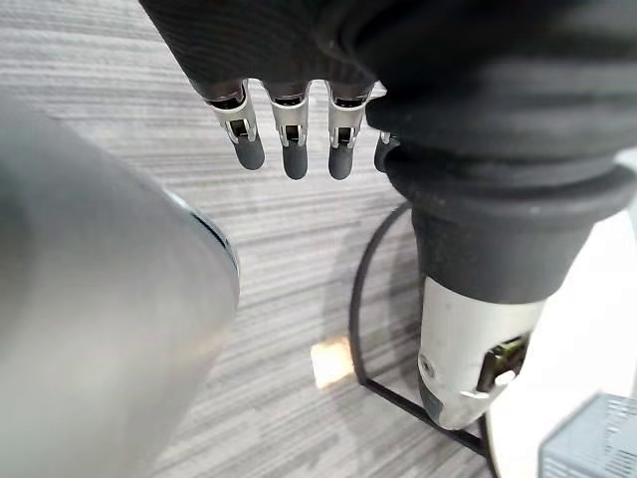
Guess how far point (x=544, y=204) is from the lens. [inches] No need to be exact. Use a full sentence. In this image, the depth of point (x=544, y=204) is roughly 2 inches.
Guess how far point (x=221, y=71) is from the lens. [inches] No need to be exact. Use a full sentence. In this image, the depth of point (x=221, y=71) is roughly 4 inches.
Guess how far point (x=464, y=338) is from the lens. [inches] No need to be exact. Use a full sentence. In this image, the depth of point (x=464, y=338) is roughly 3 inches.
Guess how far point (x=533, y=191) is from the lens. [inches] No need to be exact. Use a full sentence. In this image, the depth of point (x=533, y=191) is roughly 2 inches.
